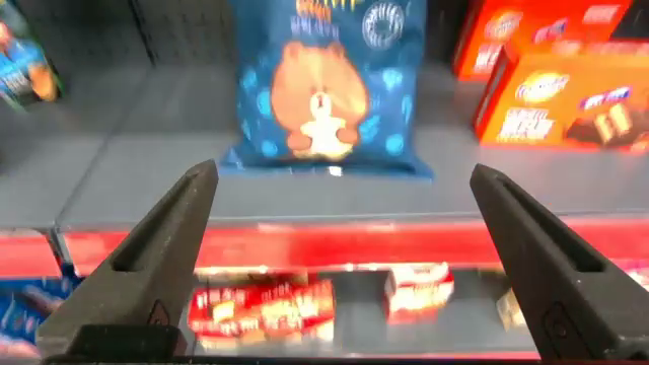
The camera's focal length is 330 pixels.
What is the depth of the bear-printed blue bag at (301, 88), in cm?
28.6
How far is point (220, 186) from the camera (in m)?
0.31
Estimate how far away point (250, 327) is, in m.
0.55
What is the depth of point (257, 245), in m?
0.29
